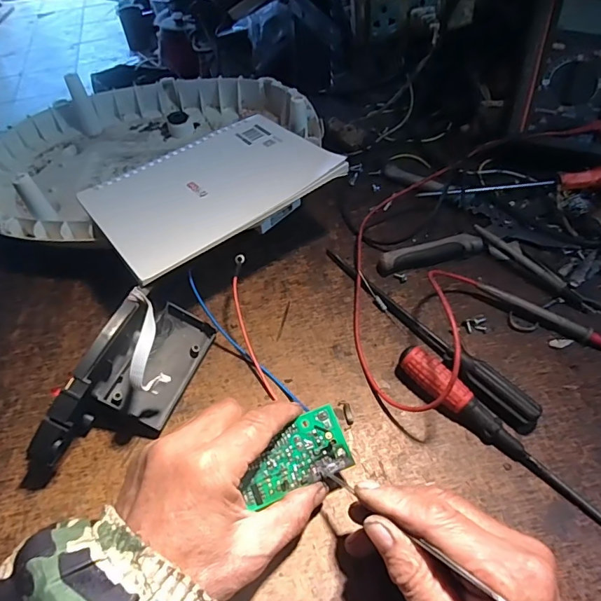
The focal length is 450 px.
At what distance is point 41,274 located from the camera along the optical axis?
425 mm

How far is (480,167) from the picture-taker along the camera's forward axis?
523mm

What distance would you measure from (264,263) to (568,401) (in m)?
0.279

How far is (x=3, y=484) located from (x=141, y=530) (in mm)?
145

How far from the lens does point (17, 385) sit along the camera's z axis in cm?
35.7

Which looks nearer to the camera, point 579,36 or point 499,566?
point 499,566

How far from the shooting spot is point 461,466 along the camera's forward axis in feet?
1.030

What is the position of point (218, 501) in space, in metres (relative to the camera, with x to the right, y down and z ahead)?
(-0.043, 0.106, 0.237)

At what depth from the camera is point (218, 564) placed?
0.237 meters

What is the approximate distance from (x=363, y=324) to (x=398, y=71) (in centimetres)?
37.8

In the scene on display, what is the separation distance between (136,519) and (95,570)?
28 millimetres

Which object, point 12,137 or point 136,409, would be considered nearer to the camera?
point 136,409

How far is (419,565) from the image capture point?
0.729ft

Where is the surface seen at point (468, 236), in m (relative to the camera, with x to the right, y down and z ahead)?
(0.159, -0.061, 0.428)

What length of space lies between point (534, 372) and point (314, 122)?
1.053ft

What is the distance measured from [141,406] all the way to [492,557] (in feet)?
0.806

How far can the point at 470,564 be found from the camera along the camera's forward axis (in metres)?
0.208

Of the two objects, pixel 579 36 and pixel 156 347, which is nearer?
pixel 156 347

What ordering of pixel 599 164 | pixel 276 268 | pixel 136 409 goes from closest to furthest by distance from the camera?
pixel 136 409 < pixel 276 268 < pixel 599 164

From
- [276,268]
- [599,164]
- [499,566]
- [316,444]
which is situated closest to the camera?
[499,566]

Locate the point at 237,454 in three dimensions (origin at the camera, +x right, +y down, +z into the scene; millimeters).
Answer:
(-35, 85, 249)

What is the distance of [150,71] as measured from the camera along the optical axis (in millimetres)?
2203

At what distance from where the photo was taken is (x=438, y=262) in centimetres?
42.6
